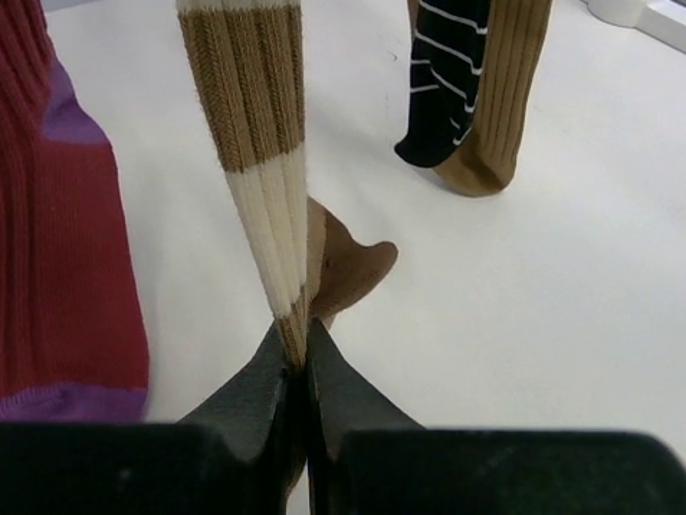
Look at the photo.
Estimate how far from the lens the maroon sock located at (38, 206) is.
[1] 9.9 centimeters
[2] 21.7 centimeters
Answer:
2
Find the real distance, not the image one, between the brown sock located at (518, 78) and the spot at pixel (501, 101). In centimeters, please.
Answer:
1.5 centimeters
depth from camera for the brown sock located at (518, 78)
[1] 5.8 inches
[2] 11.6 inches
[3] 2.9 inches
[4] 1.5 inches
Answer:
2
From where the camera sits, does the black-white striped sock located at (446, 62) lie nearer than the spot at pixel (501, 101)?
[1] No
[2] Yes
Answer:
2
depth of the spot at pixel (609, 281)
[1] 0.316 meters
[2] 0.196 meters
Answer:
1
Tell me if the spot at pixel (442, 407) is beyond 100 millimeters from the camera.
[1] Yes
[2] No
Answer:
1
